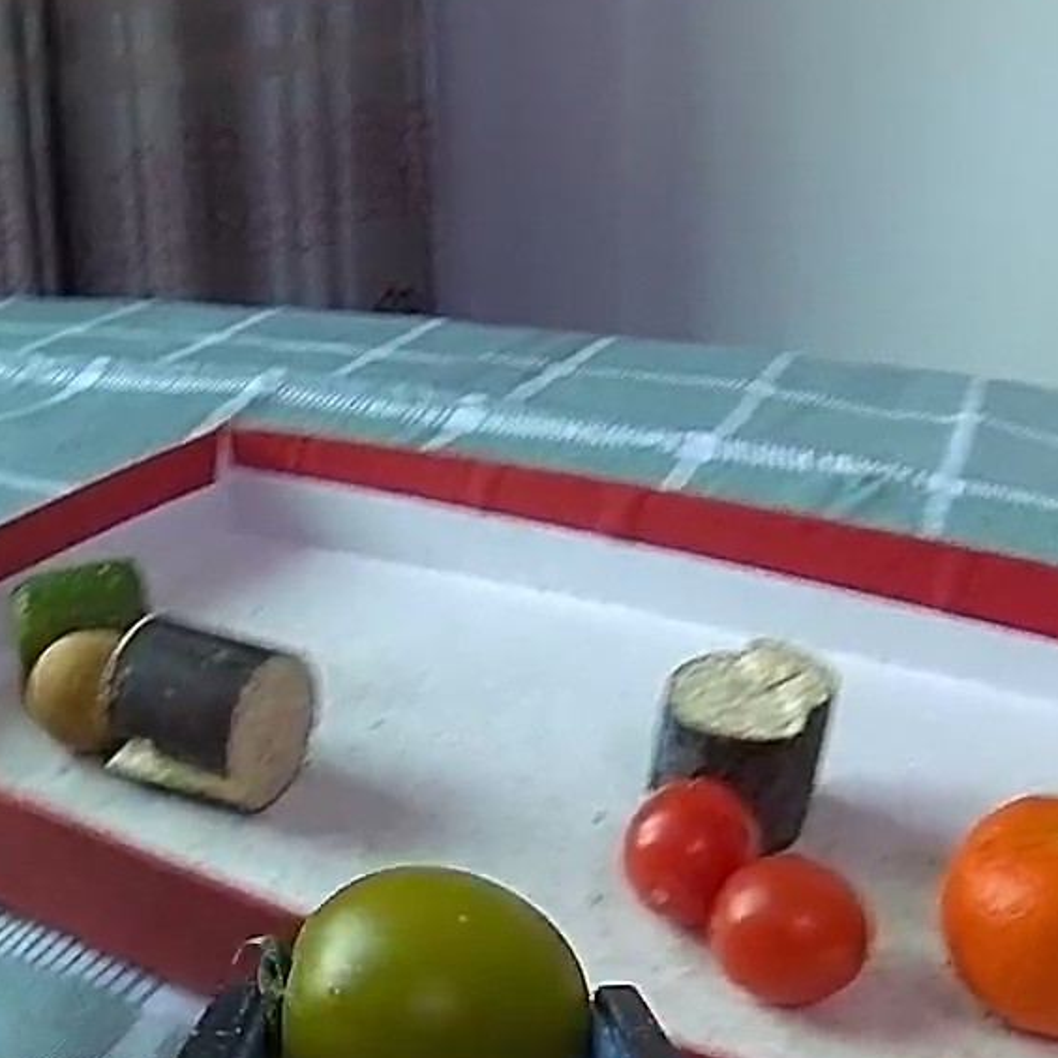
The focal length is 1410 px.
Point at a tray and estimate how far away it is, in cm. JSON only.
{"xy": [488, 623], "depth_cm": 36.8}
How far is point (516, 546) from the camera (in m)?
0.38
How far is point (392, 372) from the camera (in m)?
0.61
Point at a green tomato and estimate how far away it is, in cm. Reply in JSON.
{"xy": [436, 1004], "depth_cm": 13.1}
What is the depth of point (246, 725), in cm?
27.9
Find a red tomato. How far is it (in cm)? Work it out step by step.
Pixel: (790, 927)
Endpoints: (733, 875), (844, 985)
Span in the image = sqrt((844 - 733)^2 + (985 - 875)^2) = 156 px
True span ≈ 2.7 cm
Depth = focal length * true span / span in the image = 1410 * 2.7 / 156 = 24.4 cm
